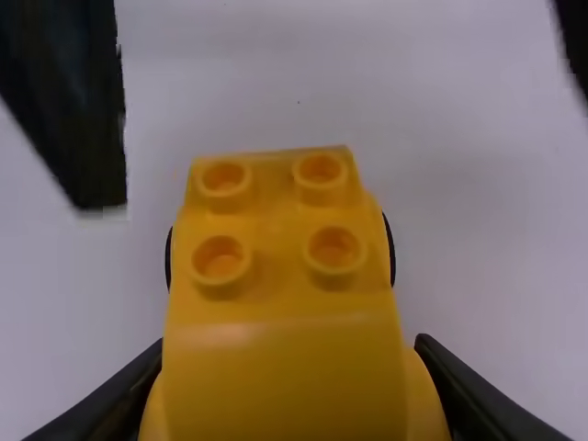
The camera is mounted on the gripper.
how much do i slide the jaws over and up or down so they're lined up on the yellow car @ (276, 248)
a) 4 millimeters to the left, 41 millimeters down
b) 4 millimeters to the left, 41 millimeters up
b)
